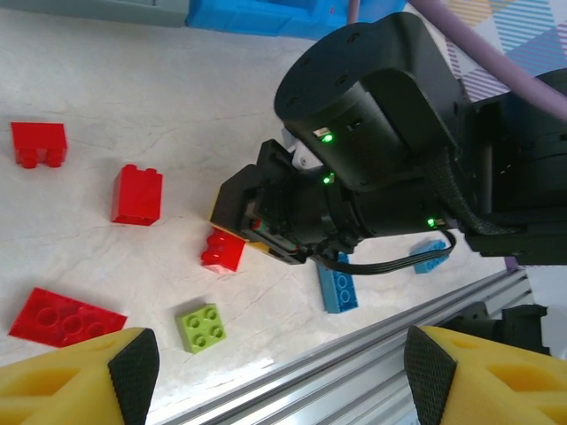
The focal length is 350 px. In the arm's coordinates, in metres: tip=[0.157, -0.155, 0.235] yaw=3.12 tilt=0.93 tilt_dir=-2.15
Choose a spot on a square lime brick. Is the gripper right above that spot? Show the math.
Square lime brick: at (201, 329)
Where the gripper would land: (112, 327)
Gap right in the image ~ 0.065 m
Gap up in the image ~ -0.003 m
Image right, in the arm's axes = (cos(yaw), sin(yaw)) = (cos(3.12), sin(3.12)) = (-1.000, 0.022)
Image up, in the arm's axes = (-sin(yaw), cos(yaw)) = (-0.022, -1.000)
Move = gap right * image right + gap up * image up = 0.065 * (-1.000, 0.022) + (-0.003) * (-0.022, -1.000) = (-0.065, 0.004) m
Target = tip + move = (0.157, -0.155) + (-0.065, 0.004) = (0.092, -0.151) m
Length of the move = sqrt((-0.065)**2 + 0.004**2) = 0.065 m
Lined up (within 0.02 m)? 0.065 >= 0.02, so no
